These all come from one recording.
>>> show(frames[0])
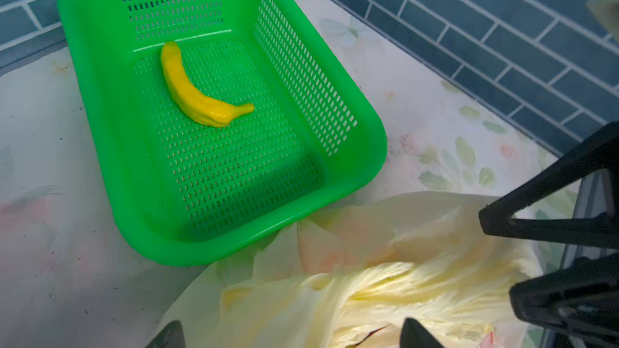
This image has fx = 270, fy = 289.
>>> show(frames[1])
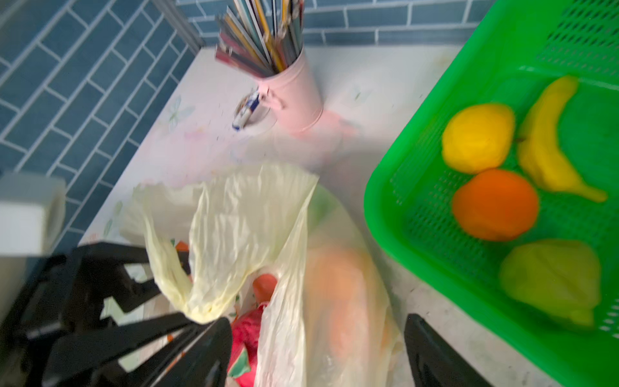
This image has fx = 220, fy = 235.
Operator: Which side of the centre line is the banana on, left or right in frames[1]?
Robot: right
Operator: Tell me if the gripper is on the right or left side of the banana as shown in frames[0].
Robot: right
